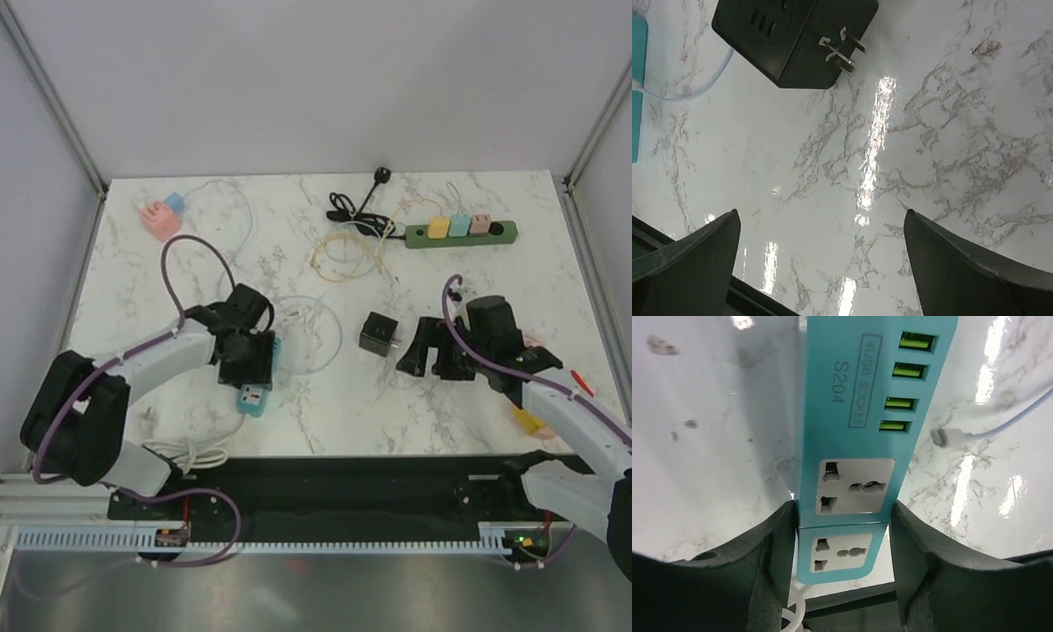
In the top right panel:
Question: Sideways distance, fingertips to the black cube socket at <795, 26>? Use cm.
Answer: Just about 1.2 centimeters to the left.

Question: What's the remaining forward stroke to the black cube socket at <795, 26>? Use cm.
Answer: About 7.0 centimeters.

